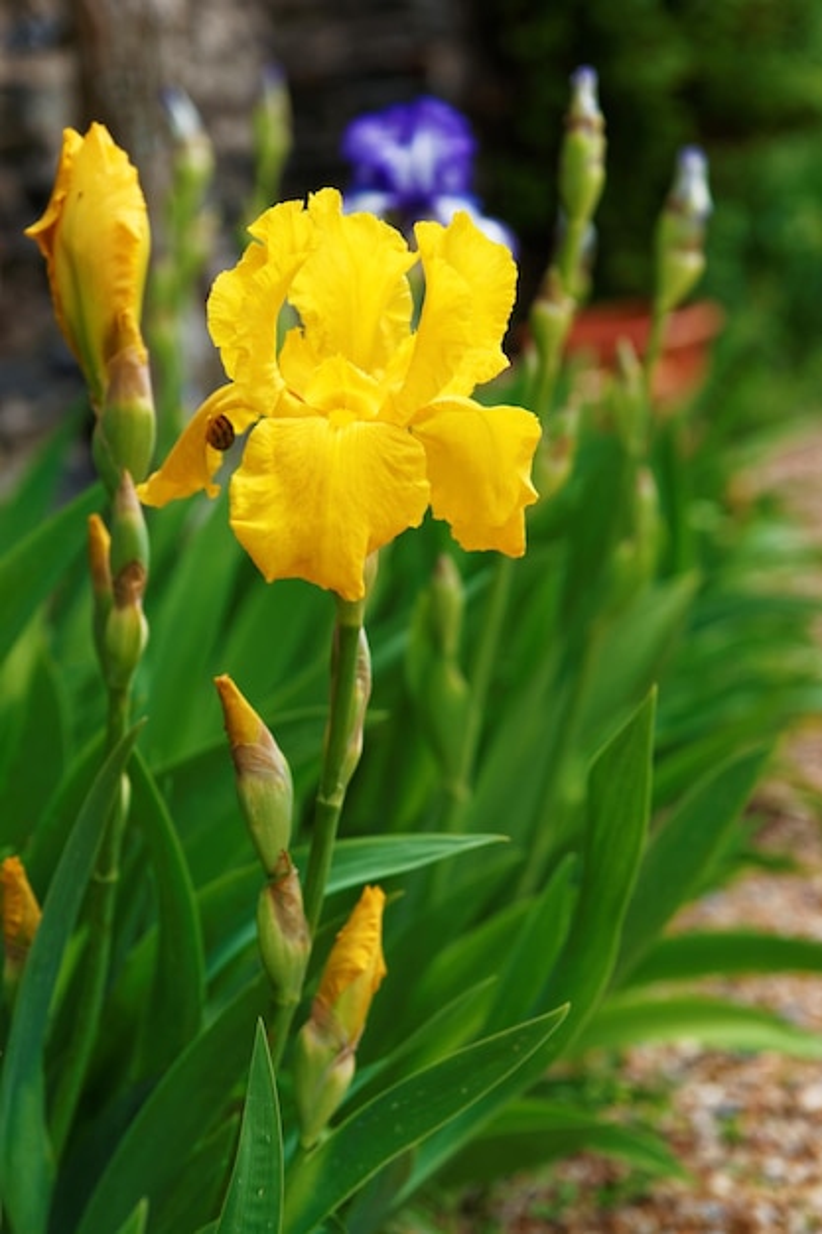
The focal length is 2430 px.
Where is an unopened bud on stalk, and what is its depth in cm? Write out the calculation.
Position in the image: (338, 1018)
Edge pixels: (304, 1146), (375, 888)
Size in the image = √((375 - 304)² + (1146 - 888)²) = 268 px
True size ≈ 7.7 cm
Depth = focal length × true size / size in the image = 2430 × 7.7 / 268 = 69.8 cm
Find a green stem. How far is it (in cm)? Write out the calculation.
Position in the image: (336, 757)
Edge pixels: (312, 935), (355, 604)
Size in the image = √((355 - 312)² + (935 - 604)²) = 334 px
True size ≈ 9.2 cm
Depth = focal length × true size / size in the image = 2430 × 9.2 / 334 = 66.9 cm
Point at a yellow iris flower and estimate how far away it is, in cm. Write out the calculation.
Position in the image: (359, 395)
Edge pixels: (332, 588), (379, 221)
Size in the image = √((379 - 332)² + (588 - 221)²) = 370 px
True size ≈ 9.7 cm
Depth = focal length × true size / size in the image = 2430 × 9.7 / 370 = 63.7 cm
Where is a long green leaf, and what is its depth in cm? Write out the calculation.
Position in the image: (588, 923)
Edge pixels: (407, 1195), (651, 694)
Size in the image = √((651 - 407)² + (1195 - 694)²) = 557 px
True size ≈ 18.1 cm
Depth = focal length × true size / size in the image = 2430 × 18.1 / 557 = 79.0 cm
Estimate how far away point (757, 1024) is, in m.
1.031
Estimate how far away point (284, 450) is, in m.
0.608
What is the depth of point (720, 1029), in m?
1.031
